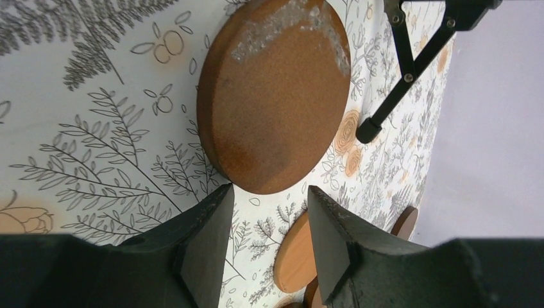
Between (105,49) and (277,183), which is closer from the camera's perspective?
(105,49)

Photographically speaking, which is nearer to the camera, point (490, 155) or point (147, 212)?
point (147, 212)

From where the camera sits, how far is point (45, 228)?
9.7cm

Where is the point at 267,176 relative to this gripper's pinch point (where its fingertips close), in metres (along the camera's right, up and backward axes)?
(-0.001, 0.008, -0.008)

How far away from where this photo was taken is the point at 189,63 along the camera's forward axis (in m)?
0.114

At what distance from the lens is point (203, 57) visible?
4.63 inches

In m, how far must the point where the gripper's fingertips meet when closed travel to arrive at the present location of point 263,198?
0.033

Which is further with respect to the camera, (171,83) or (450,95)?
(450,95)

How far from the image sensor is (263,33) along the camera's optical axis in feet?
0.397

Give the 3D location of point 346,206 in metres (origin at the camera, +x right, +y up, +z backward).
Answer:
(0.076, -0.051, -0.286)

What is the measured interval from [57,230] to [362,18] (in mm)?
206

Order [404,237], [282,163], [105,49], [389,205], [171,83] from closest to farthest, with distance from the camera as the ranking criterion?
1. [105,49]
2. [171,83]
3. [282,163]
4. [389,205]
5. [404,237]

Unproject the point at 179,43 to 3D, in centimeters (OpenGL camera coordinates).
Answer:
(-3.7, 4.5, -10.8)

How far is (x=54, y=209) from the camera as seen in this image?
0.097 meters

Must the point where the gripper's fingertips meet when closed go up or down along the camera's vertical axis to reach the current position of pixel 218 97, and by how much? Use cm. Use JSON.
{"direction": "up", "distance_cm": 4.4}

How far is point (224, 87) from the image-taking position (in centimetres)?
11.7

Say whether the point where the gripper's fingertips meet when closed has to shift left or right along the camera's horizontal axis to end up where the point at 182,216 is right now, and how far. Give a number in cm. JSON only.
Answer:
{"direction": "left", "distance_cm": 3.0}

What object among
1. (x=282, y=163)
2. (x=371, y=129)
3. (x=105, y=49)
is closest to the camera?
(x=105, y=49)

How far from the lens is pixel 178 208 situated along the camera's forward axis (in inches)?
5.35

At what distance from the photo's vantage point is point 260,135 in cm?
14.2

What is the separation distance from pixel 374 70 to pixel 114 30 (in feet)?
0.642

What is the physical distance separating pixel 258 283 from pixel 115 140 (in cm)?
16.2

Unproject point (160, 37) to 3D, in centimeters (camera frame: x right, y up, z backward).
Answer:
(-4.2, 4.5, -10.2)

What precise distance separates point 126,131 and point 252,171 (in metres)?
0.064

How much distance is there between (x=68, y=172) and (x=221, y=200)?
0.184 feet

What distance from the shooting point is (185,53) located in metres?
0.111

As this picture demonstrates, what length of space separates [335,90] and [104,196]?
0.138 metres
